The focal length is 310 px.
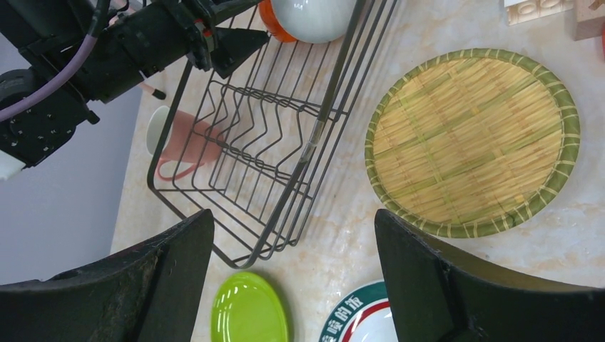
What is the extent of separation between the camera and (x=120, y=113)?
80.1 cm

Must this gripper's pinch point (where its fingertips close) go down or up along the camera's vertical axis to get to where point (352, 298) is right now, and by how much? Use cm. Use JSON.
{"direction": "down", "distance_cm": 10.7}

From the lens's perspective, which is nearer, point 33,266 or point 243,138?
point 243,138

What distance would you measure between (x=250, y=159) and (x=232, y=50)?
16.5 cm

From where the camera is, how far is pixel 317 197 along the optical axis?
0.397 m

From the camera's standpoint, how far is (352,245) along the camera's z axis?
0.355 meters

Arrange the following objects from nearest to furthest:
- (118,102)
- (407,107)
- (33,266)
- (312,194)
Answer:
(407,107), (312,194), (33,266), (118,102)

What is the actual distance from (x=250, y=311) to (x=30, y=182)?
1.985ft

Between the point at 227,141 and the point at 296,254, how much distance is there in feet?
0.787

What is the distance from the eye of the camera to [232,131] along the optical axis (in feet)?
1.738

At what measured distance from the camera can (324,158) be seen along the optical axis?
0.402 m

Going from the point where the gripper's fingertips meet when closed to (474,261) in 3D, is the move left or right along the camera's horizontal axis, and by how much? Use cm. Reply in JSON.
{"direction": "right", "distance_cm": 5.2}

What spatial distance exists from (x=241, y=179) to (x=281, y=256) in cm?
14.5

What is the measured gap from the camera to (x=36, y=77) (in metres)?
0.269

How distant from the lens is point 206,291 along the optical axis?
50.0 centimetres

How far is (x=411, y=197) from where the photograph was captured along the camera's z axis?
30.7 centimetres

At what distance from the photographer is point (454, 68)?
30.0 cm

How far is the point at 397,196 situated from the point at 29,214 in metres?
0.787

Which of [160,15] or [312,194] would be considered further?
[312,194]

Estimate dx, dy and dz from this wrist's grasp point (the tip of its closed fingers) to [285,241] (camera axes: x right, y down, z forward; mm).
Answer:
(-19, 69, 258)

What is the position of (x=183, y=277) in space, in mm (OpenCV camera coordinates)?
(-42, 37, 108)

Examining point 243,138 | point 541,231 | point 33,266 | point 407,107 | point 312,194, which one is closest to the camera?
point 541,231

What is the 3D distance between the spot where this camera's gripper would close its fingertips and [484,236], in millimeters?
214

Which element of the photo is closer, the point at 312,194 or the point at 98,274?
the point at 98,274

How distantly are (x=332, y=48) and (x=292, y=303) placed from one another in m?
0.346

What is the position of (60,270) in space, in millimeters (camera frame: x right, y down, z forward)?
(-573, 231, 722)

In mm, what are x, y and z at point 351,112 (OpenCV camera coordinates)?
(61, -76, 387)
